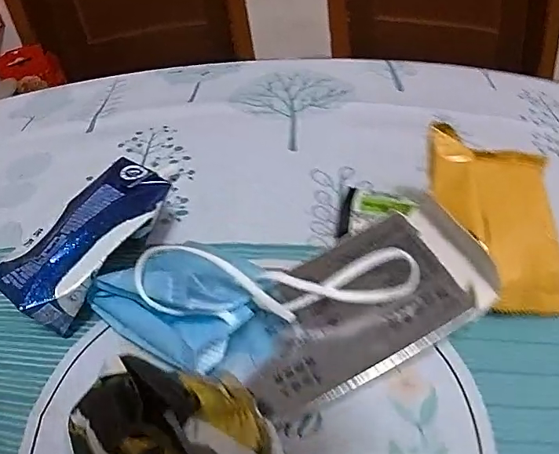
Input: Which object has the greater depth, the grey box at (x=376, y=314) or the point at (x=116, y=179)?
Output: The point at (x=116, y=179)
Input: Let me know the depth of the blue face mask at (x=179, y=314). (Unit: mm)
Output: Roughly 175 mm
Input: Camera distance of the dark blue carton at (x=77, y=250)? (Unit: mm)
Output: Roughly 205 mm
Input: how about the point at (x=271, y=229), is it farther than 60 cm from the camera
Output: No
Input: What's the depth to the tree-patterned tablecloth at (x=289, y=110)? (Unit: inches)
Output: Roughly 14.0 in
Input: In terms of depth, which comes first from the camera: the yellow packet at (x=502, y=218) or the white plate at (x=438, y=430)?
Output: The white plate
